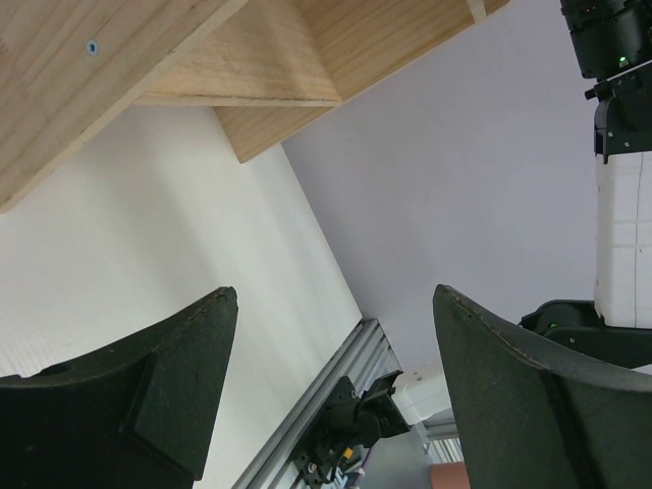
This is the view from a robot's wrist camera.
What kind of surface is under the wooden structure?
It's a plain white, flat surface with a metal rail along one edge.

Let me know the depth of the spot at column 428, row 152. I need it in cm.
The spot at column 428, row 152 sits about 75.7 centimetres away.

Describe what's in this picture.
A wrist camera view past two dark gripper fingers, showing a wooden structure on a white surface, with black and white robot arm parts on the right.

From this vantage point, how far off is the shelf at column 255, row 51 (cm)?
It's about 41.6 centimetres away.

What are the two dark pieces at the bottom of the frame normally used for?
Gripping and holding objects

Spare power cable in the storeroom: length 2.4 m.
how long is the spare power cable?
2.4 m

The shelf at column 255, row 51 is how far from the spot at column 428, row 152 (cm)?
Roughly 43.3 centimetres in a straight line.

